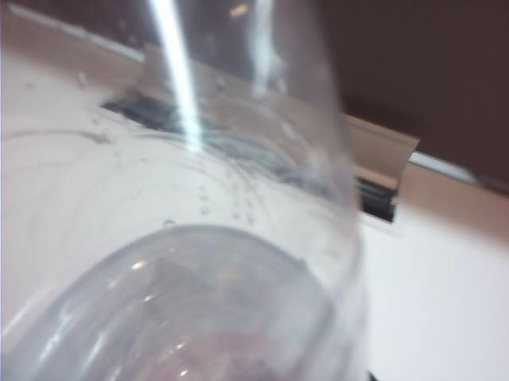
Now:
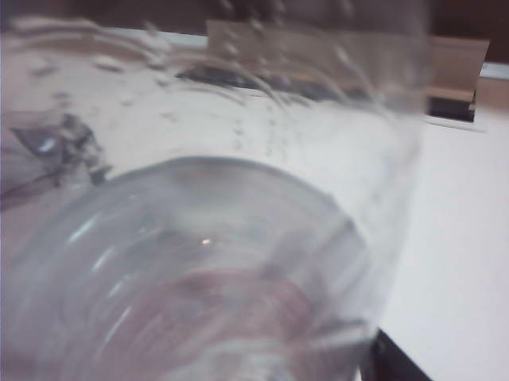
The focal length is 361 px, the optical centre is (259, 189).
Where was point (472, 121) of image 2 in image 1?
[391, 221]
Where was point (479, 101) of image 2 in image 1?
[402, 195]
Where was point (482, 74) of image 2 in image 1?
[409, 158]
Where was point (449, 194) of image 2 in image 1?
[360, 322]
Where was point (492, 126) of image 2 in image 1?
[409, 231]
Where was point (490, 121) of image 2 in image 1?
[408, 224]
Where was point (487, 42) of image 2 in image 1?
[416, 140]
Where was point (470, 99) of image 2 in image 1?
[394, 190]
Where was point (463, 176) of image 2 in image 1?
[375, 298]
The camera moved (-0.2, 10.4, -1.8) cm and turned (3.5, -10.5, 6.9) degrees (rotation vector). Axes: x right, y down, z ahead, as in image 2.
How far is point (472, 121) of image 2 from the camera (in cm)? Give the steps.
Same point in image 1: (391, 221)
Lens distortion: small
Corrected for the turn = (391, 221) rotated by (-3.5, 10.5, -6.9) degrees = (478, 225)
Disparity in y = 225 − 121 = 104 px
Pixels from centre = 225 − 189 = 36 px
Depth = (focal length × move down − pixels from centre × move ahead) ÷ disparity = (361 × 10.4 − 36 × (-1.8)) ÷ 104 = (3754.4 − (-64.8)) ÷ 104 = 3819.2 ÷ 104 = 36.7 cm
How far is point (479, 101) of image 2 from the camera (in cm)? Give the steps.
Same point in image 1: (402, 195)
Lens distortion: small
Corrected for the turn = (402, 195) rotated by (-3.5, 10.5, -6.9) degrees = (487, 196)
Disparity in y = 196 − 101 = 95 px
Pixels from centre = 196 − 189 = 7 px
Depth = (focal length × move down − pixels from centre × move ahead) ÷ disparity = (361 × 10.4 − 7 × (-1.8)) ÷ 95 = (3754.4 − (-12.6)) ÷ 95 = 3767 ÷ 95 = 39.7 cm
